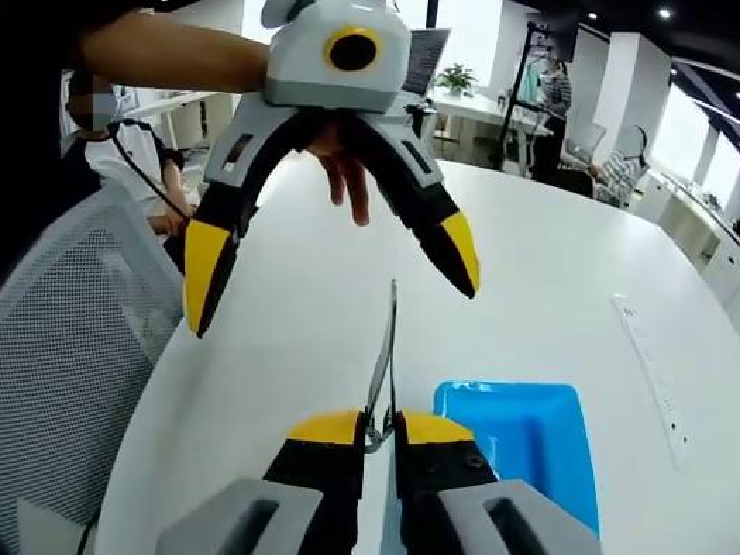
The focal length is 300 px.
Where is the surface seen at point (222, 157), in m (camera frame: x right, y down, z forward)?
(-0.074, -0.060, 0.127)

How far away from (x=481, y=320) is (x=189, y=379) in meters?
0.303

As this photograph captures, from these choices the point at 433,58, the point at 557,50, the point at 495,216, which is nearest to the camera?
the point at 495,216

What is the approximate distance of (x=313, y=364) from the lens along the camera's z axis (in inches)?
10.05

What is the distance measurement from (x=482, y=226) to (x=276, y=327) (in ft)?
1.184

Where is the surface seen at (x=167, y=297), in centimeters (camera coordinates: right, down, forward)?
(-22.3, 2.2, 27.2)

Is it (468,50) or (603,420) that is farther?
(468,50)

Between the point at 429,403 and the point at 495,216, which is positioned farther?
the point at 495,216

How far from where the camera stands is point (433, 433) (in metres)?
0.086

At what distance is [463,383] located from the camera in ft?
0.631

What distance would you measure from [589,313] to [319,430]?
1.315 ft

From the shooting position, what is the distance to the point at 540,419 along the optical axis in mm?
209

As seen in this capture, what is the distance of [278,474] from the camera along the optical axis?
2.45 inches

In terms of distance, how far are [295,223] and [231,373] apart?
0.251 metres

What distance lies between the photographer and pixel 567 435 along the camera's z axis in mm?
173

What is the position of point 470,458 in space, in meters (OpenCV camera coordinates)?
(0.028, 0.051, 0.070)

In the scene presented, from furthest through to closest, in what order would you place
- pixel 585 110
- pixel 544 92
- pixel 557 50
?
pixel 585 110 → pixel 544 92 → pixel 557 50

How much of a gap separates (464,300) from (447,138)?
348.0 centimetres

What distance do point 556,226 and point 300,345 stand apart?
0.524m

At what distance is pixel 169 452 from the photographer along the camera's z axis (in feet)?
0.558

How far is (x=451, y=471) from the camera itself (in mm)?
66

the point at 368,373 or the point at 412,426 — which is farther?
the point at 368,373

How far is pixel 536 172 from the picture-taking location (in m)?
1.985
